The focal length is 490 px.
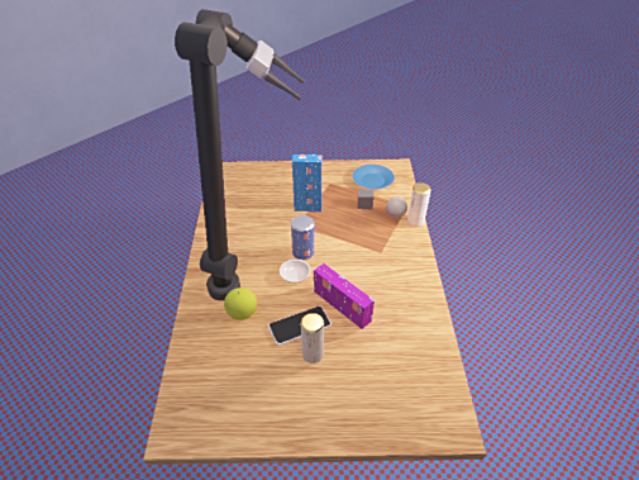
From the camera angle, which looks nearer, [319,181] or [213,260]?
[213,260]

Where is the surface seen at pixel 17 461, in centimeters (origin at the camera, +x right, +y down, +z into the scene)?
(-111.2, 81.4, 175.1)

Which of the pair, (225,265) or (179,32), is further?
(225,265)

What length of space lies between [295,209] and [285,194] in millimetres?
97

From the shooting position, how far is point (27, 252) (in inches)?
100.13

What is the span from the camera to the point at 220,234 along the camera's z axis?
3.931 ft

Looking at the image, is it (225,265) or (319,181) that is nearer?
(225,265)

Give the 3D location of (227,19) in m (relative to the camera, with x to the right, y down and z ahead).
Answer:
(-0.249, -0.590, 1.348)

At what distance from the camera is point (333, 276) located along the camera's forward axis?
1.265 metres

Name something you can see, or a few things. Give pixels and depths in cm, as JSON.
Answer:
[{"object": "plate", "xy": [373, 176], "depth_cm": 171.8}, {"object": "can", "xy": [303, 237], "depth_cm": 136.3}, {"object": "box", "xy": [308, 183], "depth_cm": 150.8}, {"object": "bowl", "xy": [295, 270], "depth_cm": 139.4}]

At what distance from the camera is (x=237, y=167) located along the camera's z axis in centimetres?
176.4

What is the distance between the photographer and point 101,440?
181.2 cm

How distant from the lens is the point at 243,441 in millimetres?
1034

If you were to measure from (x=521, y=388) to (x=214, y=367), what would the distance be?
137.8 centimetres

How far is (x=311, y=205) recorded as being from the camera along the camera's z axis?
5.148ft

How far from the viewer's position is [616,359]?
6.821 ft

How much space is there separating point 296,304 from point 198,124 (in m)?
0.530

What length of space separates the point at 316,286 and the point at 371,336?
198 millimetres
